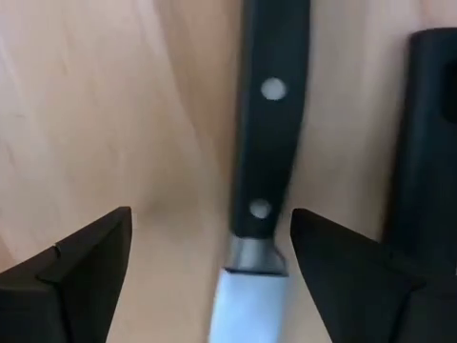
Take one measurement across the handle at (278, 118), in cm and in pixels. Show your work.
Real span ~ 1.9 cm
Endpoints: (238, 117), (301, 120)
Apparent span = sqrt((301 - 238)**2 + (120 - 117)**2) = 63 px
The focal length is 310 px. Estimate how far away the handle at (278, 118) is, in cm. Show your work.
Distance = focal length * real span / apparent span = 310 * 1.9 / 63 = 9.3 cm
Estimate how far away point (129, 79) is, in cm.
10.3
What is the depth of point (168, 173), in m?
0.111
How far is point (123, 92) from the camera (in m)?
0.104
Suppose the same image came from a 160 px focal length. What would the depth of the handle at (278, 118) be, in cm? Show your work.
Distance = focal length * real span / apparent span = 160 * 1.9 / 63 = 4.8 cm
